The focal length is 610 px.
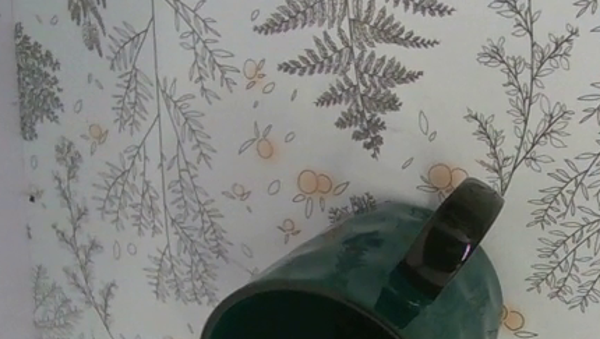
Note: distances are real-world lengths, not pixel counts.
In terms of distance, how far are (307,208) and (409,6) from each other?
0.097 m

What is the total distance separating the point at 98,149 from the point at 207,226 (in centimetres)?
6.9

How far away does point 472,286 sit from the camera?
20.0 centimetres

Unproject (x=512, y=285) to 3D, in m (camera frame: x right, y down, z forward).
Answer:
(0.085, 0.046, 0.229)

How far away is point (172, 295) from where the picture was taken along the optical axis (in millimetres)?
328

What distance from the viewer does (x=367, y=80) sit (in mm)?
237

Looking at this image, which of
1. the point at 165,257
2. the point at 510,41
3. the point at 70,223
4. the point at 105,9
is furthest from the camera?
the point at 70,223

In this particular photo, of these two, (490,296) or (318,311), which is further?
(318,311)

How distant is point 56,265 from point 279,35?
0.669 feet

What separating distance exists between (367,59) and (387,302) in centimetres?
10.4

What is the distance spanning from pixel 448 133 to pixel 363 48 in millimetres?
46

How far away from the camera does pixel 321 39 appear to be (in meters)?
0.243

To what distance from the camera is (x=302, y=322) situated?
0.789 ft

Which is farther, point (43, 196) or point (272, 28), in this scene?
point (43, 196)

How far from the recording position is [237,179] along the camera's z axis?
0.284m

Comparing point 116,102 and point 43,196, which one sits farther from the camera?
point 43,196

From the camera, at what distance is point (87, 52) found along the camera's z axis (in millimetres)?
306

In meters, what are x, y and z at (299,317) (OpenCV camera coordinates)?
(0.000, 0.059, 0.239)

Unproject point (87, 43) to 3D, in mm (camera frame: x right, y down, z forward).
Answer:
(-95, -57, 305)

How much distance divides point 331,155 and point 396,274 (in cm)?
9.2

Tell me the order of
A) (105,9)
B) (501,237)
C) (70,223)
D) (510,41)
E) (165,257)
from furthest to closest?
1. (70,223)
2. (165,257)
3. (105,9)
4. (501,237)
5. (510,41)

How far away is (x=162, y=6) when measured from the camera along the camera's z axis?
277mm

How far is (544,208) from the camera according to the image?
21.4cm
